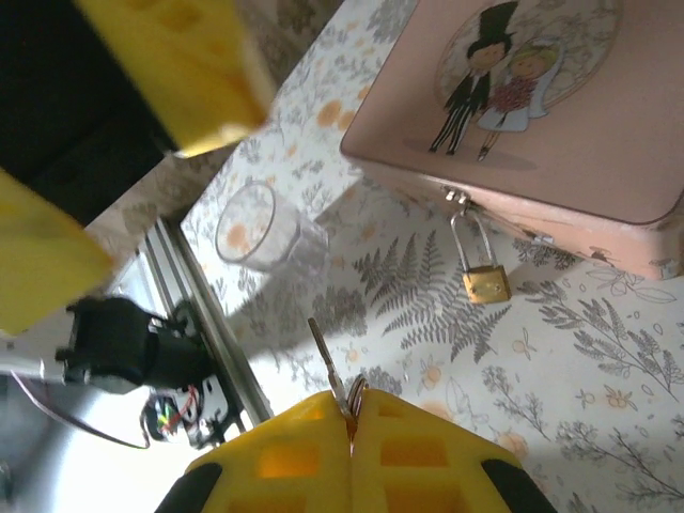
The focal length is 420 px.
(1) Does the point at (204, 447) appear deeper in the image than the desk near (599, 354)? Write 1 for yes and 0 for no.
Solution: 1
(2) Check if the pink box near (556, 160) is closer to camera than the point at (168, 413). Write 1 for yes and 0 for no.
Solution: 1
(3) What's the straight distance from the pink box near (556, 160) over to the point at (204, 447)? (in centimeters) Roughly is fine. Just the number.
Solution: 43
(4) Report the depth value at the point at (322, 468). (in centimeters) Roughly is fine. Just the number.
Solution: 6
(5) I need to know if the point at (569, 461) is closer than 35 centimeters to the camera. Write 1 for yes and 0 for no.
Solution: 1
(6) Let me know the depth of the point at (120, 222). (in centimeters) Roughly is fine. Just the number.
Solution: 69
